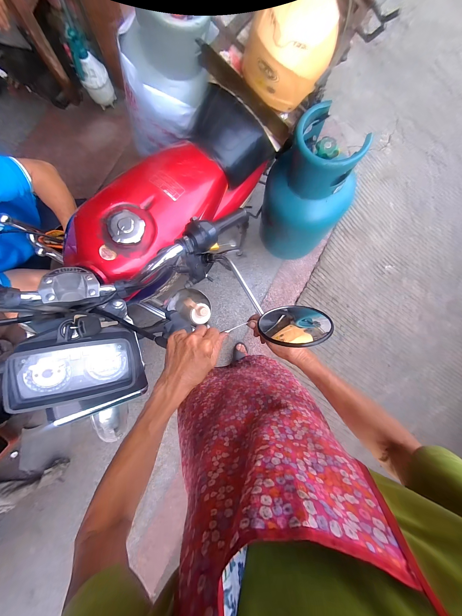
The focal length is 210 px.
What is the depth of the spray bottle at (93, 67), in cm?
110.8
